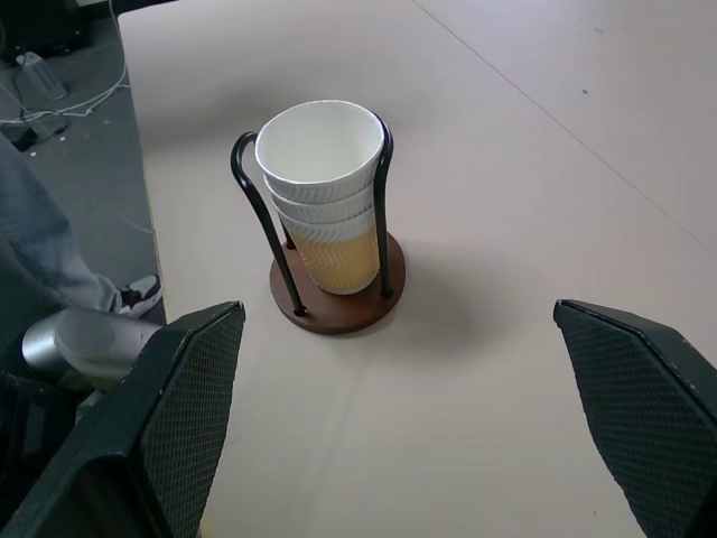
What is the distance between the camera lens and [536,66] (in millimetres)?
481

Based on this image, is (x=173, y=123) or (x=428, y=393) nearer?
(x=428, y=393)

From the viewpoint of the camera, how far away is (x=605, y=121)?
0.42 meters

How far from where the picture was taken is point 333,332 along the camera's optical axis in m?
0.31

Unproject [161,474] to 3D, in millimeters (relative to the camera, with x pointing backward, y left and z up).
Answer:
(-62, 27, -29)

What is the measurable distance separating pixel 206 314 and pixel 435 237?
0.927 feet

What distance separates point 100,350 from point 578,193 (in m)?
0.48

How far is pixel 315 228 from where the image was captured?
25.3cm

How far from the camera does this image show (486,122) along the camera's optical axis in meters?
0.43

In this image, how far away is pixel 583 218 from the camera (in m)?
0.36

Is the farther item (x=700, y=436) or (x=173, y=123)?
(x=173, y=123)

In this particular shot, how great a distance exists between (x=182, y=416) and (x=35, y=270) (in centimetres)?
97.2

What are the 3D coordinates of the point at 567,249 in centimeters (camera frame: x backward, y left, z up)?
(-33.9, -16.5, 1.5)

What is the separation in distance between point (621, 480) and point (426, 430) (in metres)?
0.20

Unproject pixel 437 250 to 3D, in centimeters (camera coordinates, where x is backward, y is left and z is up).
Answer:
(-34.6, -6.6, 1.4)

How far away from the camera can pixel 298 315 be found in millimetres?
313

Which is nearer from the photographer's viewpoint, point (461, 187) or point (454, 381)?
point (454, 381)

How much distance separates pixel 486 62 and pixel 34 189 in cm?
79.2

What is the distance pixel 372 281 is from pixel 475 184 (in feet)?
0.45

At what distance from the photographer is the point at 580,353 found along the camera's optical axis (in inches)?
3.65

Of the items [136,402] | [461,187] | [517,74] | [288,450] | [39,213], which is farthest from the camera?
[39,213]

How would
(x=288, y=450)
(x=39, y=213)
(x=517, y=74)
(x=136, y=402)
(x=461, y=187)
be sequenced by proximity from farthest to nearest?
(x=39, y=213) > (x=517, y=74) > (x=461, y=187) > (x=288, y=450) > (x=136, y=402)

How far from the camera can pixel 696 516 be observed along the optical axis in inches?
2.55
